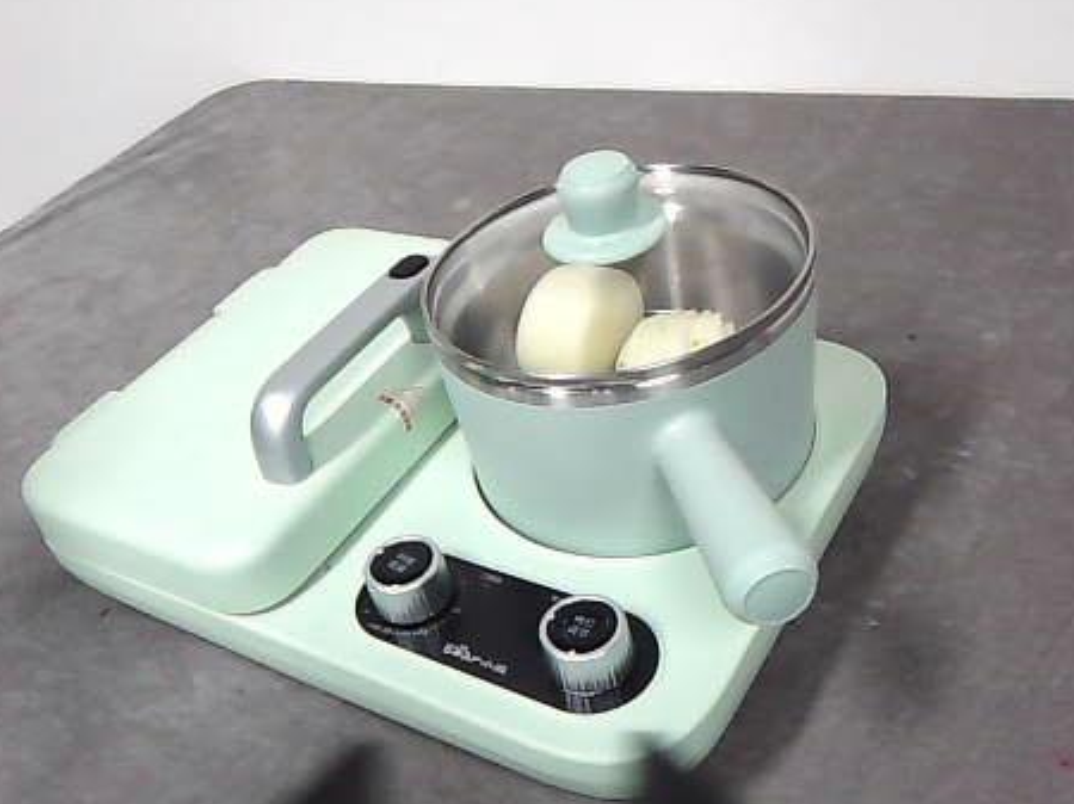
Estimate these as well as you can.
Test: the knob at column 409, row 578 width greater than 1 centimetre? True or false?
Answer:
True.
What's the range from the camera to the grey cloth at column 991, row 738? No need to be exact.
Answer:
Somewhere near 40 centimetres.
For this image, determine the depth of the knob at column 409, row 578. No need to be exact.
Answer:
The depth is 43 centimetres.
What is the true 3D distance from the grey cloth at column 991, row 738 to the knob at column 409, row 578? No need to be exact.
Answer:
Best guess: 23 centimetres.
